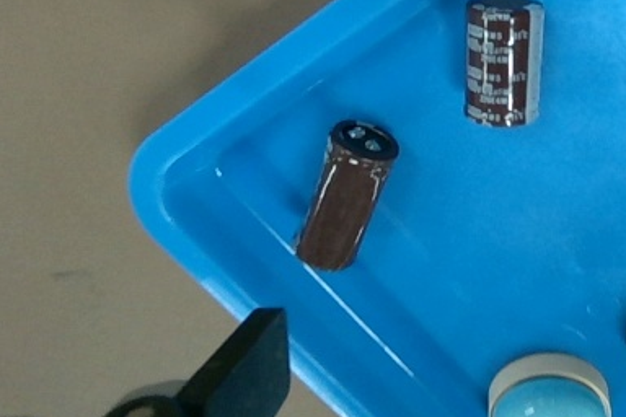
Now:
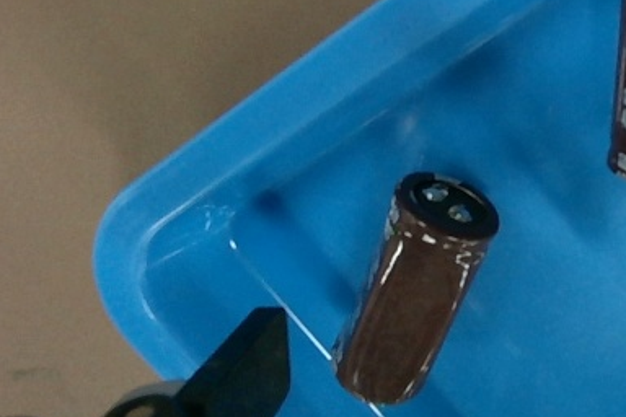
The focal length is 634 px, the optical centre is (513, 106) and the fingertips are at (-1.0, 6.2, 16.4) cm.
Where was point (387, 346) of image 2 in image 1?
[329, 234]
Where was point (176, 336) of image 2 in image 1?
[188, 234]
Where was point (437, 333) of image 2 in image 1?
[362, 223]
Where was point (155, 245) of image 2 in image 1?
[169, 173]
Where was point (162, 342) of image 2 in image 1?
[179, 238]
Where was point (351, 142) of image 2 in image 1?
[297, 103]
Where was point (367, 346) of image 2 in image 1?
[316, 232]
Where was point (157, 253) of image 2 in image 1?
[170, 178]
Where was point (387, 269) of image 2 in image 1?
[326, 183]
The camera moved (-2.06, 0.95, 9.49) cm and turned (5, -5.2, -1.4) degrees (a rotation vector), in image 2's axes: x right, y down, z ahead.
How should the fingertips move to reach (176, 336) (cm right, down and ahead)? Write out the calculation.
Same point in image 1: (188, 234)
Lens distortion: small
Without the rotation = (188, 234) rotated by (-5, 5.2, 1.4) degrees = (248, 279)
Shift in x = 248 - 176 = 72 px
Pixels from centre = 248 - 513 = -265 px
Depth = (focal length * move right - pixels from centre * move ahead) / shift = (634 * (-2.06) - (-265) * 9.49) / 72 = (-1306.04 - (-2514.85)) / 72 = 1208.81 / 72 = 16.8 cm
Right of the camera = (x - centre x) * depth / focal length = (176 - 513) * 16.8 / 634 = -8.9 cm
Down from the camera = (y - centre y) * depth / focal length = (336 - 106) * 16.8 / 634 = 6.1 cm
Offset = (right, down, depth) - fingertips = (-8.9, 6.1, 16.8) - (-1.0, 6.2, 16.4) = (-7.9, -0.1, 0.4) cm
Between the fingers? no
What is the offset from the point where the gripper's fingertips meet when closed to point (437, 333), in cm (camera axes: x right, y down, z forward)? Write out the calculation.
Same point in image 1: (362, 223)
Lens distortion: small
Without the rotation = (362, 223) rotated by (-5, 5.2, 1.4) degrees = (416, 276)
Shift in y = 276 - 333 = -57 px
Pixels from centre = 276 - 106 = 170 px
Depth = (focal length * move down - pixels from centre * move ahead) / shift = (634 * 0.95 - 170 * 9.49) / (-57) = (602.3 - 1613.3) / (-57) = -1011 / (-57) = 17.7 cm
Right of the camera = (x - centre x) * depth / focal length = (437 - 513) * 17.7 / 634 = -2.1 cm
Down from the camera = (y - centre y) * depth / focal length = (333 - 106) * 17.7 / 634 = 6.3 cm
Offset = (right, down, depth) - fingertips = (-2.1, 6.3, 17.7) - (-1.0, 6.2, 16.4) = (-1.1, 0.1, 1.3) cm
Between the fingers? maybe
